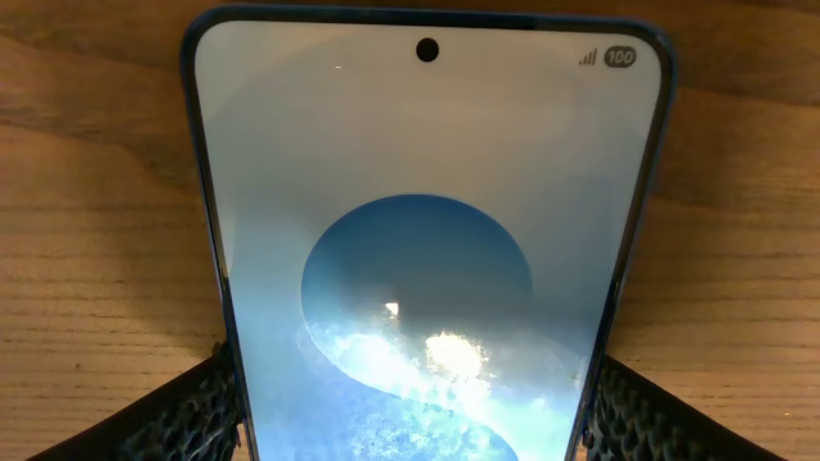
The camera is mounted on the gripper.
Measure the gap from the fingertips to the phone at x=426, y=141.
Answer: roughly 2.2 in
